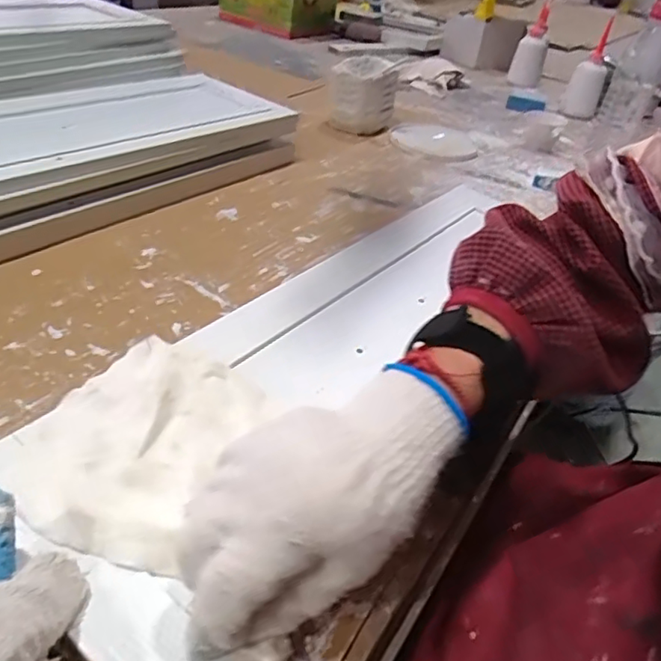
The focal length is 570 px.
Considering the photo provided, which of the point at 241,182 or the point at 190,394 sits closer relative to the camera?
the point at 190,394

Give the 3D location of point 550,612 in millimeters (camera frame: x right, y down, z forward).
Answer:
(114, 146, 307)

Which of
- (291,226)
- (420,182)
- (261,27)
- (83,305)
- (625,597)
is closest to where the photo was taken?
(625,597)

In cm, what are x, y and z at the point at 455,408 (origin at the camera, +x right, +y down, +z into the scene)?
(5.6, 3.5, 26.0)

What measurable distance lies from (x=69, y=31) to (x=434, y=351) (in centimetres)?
62.5

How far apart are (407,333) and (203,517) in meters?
0.251

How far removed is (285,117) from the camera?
0.652 m

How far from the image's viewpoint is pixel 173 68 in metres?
0.746

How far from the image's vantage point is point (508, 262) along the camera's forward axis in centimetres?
28.9

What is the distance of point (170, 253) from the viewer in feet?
1.641

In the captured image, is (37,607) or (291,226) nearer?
(37,607)

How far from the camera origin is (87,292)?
1.443 ft

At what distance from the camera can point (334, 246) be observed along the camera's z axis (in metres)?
0.544

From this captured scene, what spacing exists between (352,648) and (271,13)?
1.345 m

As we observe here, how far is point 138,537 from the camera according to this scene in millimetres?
268

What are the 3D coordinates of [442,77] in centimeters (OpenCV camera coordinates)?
(21.7, -49.3, 111.1)

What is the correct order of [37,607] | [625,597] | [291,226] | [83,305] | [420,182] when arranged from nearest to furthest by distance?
[37,607] < [625,597] < [83,305] < [291,226] < [420,182]

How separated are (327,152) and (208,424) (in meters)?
0.519

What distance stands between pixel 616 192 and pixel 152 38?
2.155ft

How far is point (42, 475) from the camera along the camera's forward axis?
0.290 meters

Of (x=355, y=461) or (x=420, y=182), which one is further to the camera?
(x=420, y=182)

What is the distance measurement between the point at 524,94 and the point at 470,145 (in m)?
0.338

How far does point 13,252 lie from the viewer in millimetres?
459
